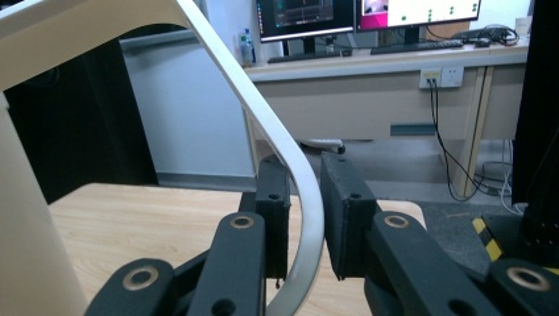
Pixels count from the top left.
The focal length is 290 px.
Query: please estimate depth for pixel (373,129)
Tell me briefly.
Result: I'd estimate 1.48 m.
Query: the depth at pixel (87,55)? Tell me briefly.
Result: Approximately 1.41 m.
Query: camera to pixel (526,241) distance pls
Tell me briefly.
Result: Maybe 1.14 m.
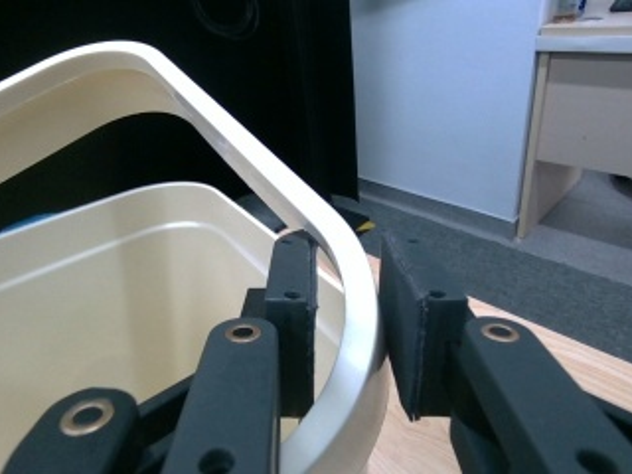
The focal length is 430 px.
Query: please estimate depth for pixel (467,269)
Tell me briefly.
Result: I'd estimate 1.50 m.
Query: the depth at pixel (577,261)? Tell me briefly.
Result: Approximately 1.45 m.
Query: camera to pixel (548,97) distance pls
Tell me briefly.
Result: Maybe 1.32 m.
